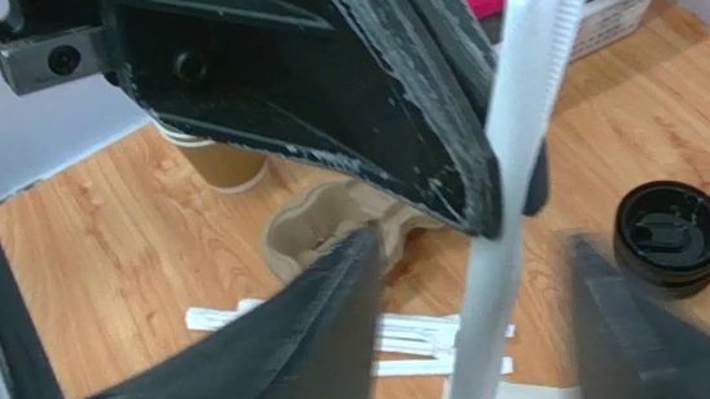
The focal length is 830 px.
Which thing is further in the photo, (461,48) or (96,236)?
(96,236)

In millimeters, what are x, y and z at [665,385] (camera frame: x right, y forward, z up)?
(29, 75, -18)

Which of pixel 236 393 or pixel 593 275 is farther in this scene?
pixel 593 275

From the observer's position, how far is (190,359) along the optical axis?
9.3 centimetres

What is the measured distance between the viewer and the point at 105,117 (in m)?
0.945

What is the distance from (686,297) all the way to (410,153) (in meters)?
0.591

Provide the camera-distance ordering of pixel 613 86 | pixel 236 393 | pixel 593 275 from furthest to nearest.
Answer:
pixel 613 86 > pixel 593 275 > pixel 236 393

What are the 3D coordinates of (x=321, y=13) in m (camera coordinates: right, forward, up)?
(-0.005, 0.129, 0.029)

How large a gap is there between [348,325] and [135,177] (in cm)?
78.0

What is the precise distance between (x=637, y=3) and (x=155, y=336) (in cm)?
54.2

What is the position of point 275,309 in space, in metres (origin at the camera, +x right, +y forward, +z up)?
(-0.009, 0.107, -0.014)

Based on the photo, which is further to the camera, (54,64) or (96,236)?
(96,236)

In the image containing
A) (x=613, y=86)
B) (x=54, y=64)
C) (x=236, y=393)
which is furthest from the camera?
(x=613, y=86)

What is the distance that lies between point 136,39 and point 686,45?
772 mm

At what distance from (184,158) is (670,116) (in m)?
0.486

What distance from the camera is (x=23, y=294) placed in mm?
809

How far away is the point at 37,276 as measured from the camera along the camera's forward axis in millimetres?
817

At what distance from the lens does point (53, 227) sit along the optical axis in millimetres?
847

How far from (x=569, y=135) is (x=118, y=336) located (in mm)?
446

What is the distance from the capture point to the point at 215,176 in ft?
2.639

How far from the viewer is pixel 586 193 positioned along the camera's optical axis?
0.737 metres

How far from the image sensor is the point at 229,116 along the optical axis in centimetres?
15.8

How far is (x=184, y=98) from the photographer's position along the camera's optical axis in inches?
6.42
